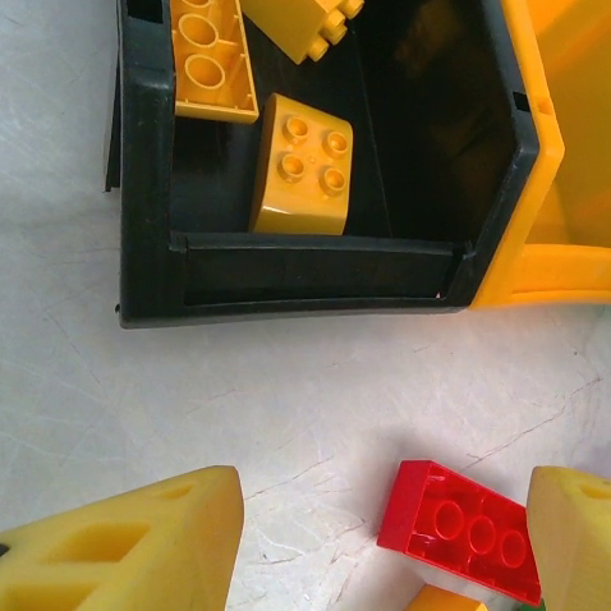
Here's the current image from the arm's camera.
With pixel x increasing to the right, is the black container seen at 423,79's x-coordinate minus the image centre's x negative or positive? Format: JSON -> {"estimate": "positive"}
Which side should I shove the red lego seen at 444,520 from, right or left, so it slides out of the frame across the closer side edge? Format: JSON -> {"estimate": "left"}
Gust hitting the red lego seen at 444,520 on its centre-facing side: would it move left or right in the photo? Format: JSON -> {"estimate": "right"}
